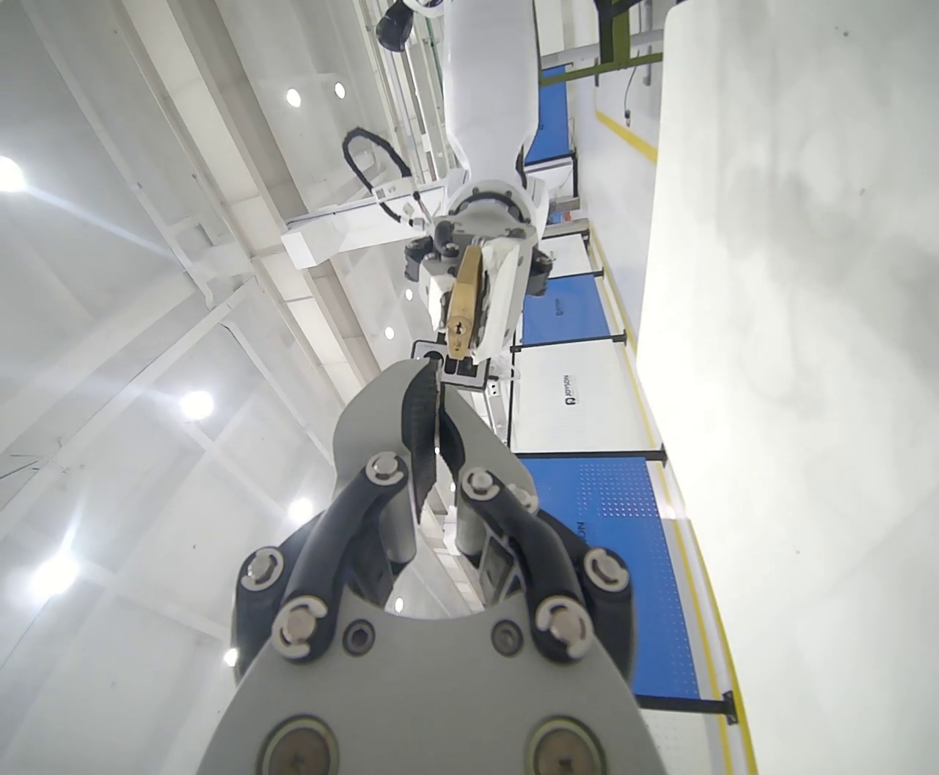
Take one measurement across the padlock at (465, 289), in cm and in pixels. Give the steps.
True size ≈ 5.1 cm
Edge pixels: (455, 358), (472, 245)
Size in the image = √((472 − 455)² + (358 − 245)²) = 114 px
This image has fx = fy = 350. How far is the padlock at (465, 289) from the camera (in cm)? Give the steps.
Distance from the camera = focal length × true size / size in the image = 350 × 5.1 / 114 = 15.7 cm
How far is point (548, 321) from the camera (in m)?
3.852
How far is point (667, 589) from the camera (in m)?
1.861
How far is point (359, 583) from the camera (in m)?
0.074
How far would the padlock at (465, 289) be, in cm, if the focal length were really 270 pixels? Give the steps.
Distance from the camera = focal length × true size / size in the image = 270 × 5.1 / 114 = 12.1 cm
